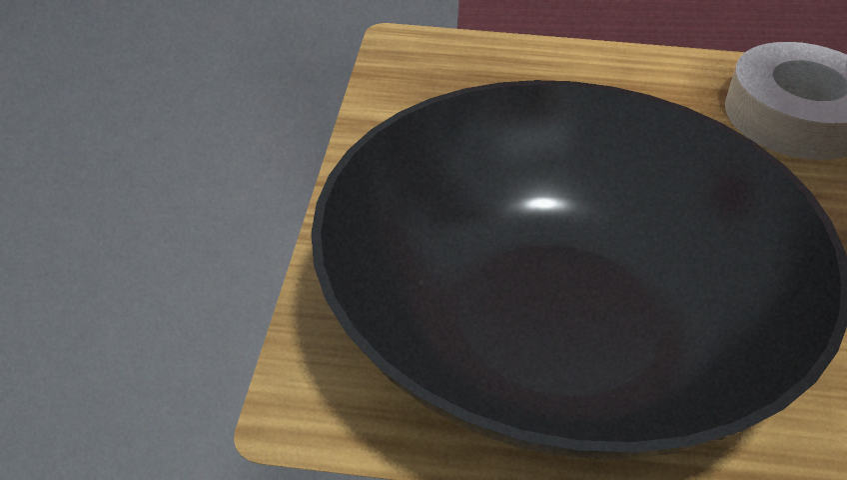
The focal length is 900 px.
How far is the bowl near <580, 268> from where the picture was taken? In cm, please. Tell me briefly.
Looks like 32.7 cm.

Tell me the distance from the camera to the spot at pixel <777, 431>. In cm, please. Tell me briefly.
It's about 28.2 cm away.

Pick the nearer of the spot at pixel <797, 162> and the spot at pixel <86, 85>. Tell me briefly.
Going with the spot at pixel <797, 162>.

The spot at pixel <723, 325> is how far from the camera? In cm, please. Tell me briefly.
Around 29.9 cm.

